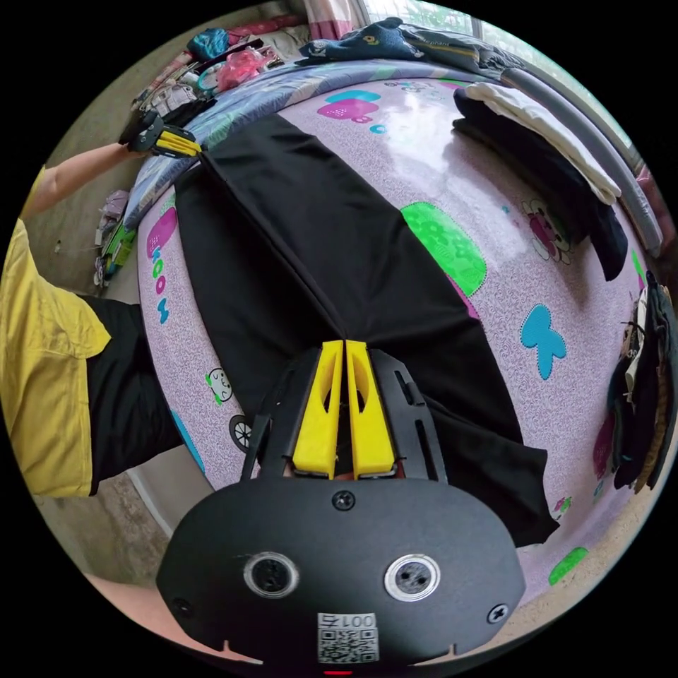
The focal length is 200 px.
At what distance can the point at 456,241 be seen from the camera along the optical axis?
0.214 metres

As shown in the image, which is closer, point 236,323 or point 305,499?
point 305,499

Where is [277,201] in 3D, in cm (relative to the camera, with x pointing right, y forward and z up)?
(-8.9, 23.0, 20.4)

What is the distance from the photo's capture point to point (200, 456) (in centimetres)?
25.4

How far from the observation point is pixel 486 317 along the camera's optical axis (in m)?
0.205

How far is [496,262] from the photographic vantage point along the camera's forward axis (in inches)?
8.02

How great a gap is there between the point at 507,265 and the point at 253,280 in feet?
1.142

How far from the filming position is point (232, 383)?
23.8 cm

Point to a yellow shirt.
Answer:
(42,381)

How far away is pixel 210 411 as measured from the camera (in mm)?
255

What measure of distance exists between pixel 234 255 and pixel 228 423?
245 millimetres

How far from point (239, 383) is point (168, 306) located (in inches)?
9.39

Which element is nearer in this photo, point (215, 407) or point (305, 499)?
point (305, 499)

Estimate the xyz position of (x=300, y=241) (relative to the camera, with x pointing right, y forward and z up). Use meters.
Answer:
(-0.049, 0.222, 0.127)

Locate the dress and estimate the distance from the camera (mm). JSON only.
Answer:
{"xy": [339, 254], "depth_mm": 224}

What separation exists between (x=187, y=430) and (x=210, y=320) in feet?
0.638

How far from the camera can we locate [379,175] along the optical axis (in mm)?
237

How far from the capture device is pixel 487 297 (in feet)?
0.673
